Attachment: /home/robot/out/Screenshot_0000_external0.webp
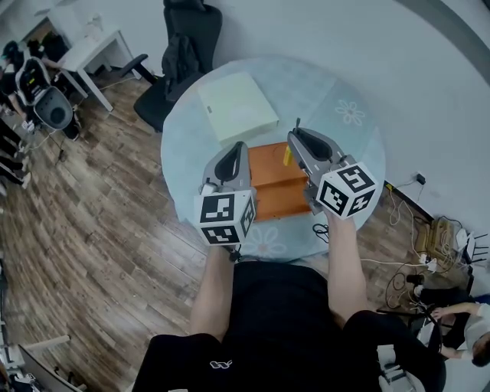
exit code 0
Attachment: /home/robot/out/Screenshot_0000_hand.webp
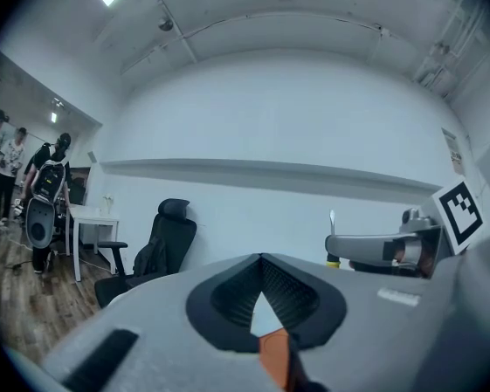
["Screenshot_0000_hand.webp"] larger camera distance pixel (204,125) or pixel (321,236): Pixel (204,125).
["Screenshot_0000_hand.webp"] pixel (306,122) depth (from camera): 0.782 metres.
